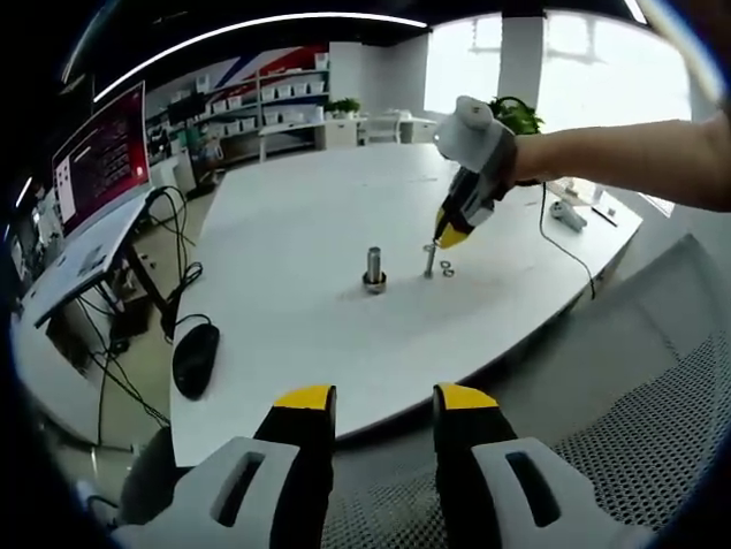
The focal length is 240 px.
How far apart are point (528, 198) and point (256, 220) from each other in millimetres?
862

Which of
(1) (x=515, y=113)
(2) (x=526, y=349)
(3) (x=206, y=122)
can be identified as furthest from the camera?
(3) (x=206, y=122)

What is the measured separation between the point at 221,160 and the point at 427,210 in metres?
5.192

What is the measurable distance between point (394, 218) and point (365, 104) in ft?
17.517

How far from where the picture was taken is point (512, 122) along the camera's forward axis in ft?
2.468

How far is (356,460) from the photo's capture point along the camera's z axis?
0.192 m

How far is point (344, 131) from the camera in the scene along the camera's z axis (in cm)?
281.0

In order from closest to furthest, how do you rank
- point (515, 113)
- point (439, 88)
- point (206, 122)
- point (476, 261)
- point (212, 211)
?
point (476, 261)
point (212, 211)
point (515, 113)
point (439, 88)
point (206, 122)

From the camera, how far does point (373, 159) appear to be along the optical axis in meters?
0.935

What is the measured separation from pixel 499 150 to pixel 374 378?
284 millimetres

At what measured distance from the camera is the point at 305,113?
9.625ft

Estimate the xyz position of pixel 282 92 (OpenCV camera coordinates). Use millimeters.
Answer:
(-1836, -3881, 3924)

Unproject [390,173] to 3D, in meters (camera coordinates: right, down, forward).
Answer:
(0.084, -0.348, 0.784)

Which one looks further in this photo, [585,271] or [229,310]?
[585,271]

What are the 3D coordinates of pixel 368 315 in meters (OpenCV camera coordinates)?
(0.005, 0.057, 0.331)

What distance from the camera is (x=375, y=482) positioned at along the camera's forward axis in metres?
0.172

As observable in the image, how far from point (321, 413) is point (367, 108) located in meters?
5.796

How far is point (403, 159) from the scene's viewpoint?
0.932 metres

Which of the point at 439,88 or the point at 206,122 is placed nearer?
the point at 439,88

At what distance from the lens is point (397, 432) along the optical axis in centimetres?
21.7

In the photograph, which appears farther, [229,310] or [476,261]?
[476,261]

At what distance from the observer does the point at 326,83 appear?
4.033m

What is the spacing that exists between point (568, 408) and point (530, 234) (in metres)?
0.435
